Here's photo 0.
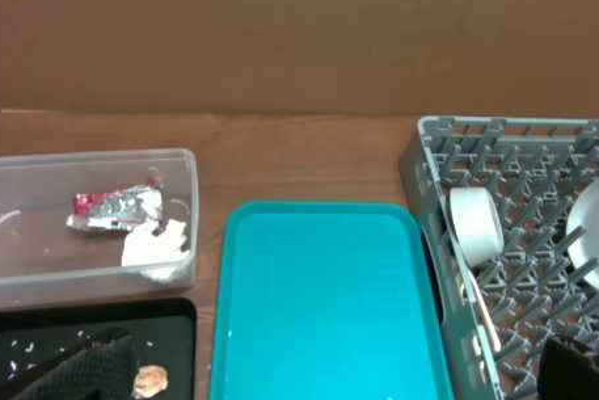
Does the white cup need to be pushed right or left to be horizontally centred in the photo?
Left.
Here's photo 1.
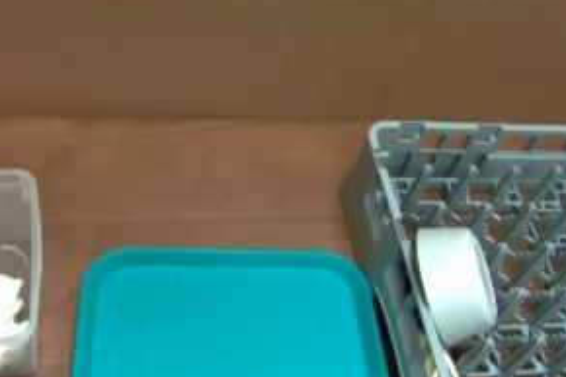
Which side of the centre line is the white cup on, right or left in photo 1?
Right.
